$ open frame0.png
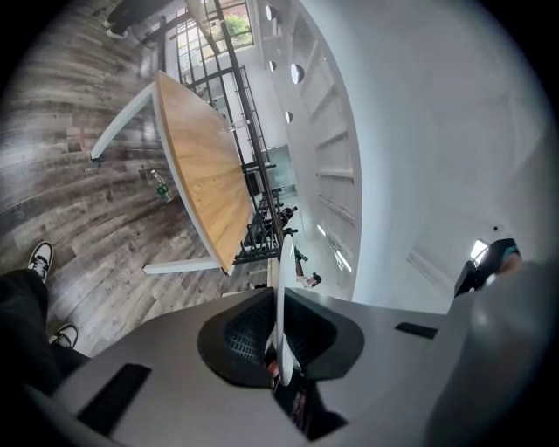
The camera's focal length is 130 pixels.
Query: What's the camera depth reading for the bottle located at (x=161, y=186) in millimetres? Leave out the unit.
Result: 938
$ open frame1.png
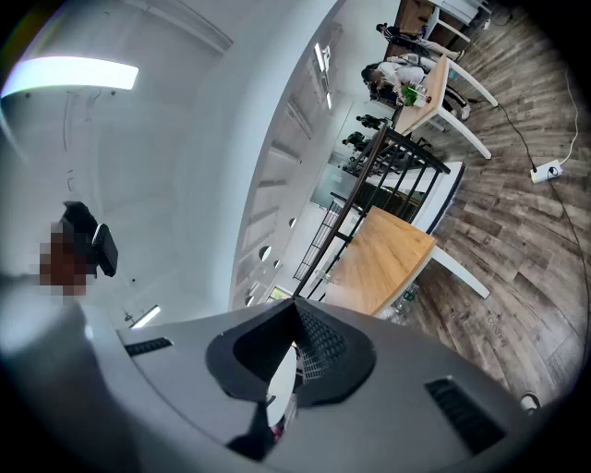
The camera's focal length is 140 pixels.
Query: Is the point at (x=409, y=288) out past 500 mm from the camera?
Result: Yes
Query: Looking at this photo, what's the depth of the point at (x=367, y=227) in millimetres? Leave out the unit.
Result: 1179
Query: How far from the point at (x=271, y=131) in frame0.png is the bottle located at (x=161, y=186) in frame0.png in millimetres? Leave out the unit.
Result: 5897
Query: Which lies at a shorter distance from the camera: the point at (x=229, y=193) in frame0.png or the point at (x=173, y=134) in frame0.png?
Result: point at (x=173, y=134) in frame0.png
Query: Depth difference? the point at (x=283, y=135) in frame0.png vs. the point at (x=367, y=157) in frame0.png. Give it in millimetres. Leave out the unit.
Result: 4086
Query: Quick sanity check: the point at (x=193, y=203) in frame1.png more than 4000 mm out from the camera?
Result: No
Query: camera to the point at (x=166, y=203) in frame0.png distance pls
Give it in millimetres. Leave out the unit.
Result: 1036
